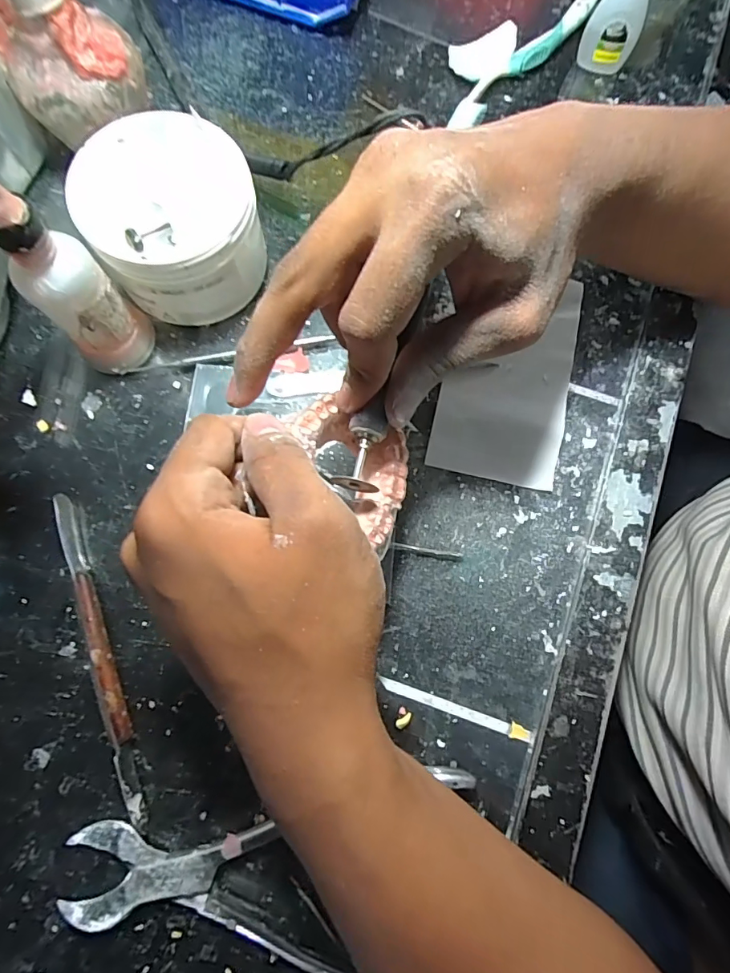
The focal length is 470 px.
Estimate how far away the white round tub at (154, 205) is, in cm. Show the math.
Edge pixels: (169, 111), (169, 324)
Real size across the view ≈ 12.3 cm
Size in the image = 324 - 111 = 213 px
Depth = focal length * real size / size in the image = 470 * 12.3 / 213 = 27.1 cm
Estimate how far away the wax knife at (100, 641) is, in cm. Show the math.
Edge pixels: (64, 495), (140, 826)
Real size across the view ≈ 17.7 cm
Size in the image = sqrt((140 - 64)^2 + (826 - 495)^2) = 340 px
Depth = focal length * real size / size in the image = 470 * 17.7 / 340 = 24.5 cm
